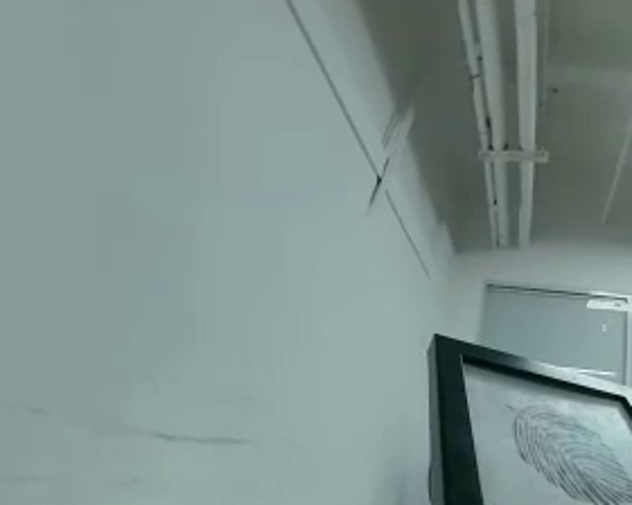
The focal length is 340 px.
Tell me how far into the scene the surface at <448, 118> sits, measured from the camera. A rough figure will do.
approx. 7 feet
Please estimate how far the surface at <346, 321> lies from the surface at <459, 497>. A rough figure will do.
approx. 4 feet
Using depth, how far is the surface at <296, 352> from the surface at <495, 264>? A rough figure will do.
approx. 6 feet
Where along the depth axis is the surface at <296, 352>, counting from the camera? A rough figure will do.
approx. 3 feet
